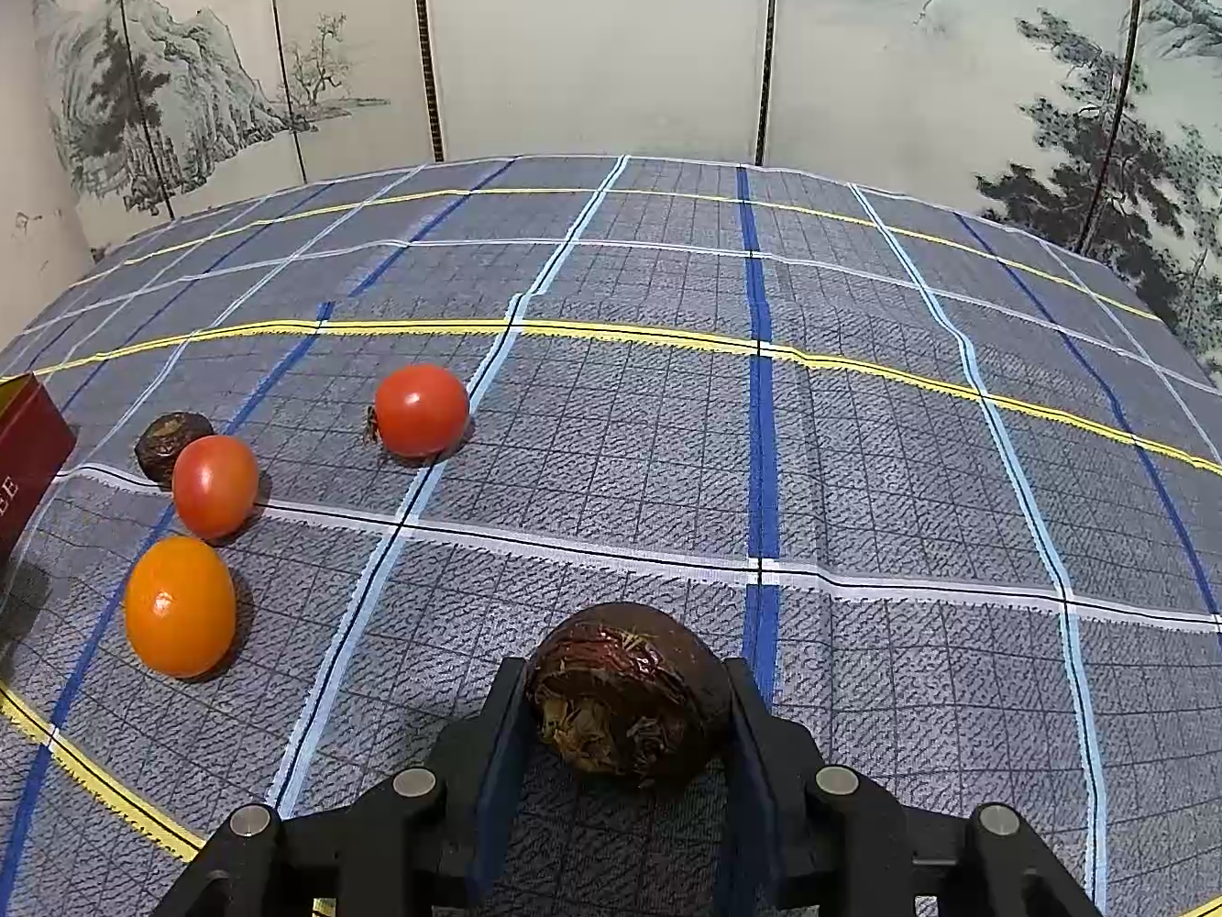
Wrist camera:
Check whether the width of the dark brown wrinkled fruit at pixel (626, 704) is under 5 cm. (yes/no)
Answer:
Yes
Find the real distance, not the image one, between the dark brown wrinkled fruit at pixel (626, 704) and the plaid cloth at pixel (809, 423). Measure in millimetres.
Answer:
133 mm
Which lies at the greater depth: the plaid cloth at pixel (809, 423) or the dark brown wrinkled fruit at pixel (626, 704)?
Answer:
The plaid cloth
